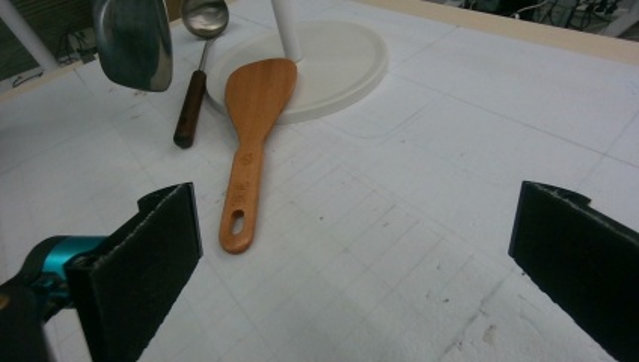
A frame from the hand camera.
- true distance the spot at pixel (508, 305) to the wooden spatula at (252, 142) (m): 0.210
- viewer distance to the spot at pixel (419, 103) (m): 0.302
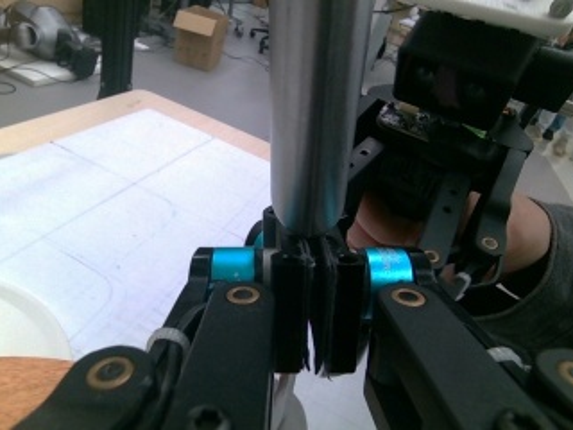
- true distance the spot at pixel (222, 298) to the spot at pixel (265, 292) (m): 0.008
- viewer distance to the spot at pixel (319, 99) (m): 0.076
